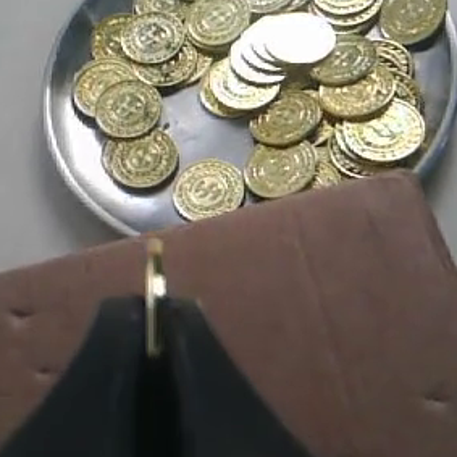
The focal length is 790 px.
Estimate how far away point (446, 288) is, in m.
0.223
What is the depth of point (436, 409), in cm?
20.8
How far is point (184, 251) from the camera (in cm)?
24.6
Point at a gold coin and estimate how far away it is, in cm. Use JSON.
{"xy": [209, 188], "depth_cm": 37.3}
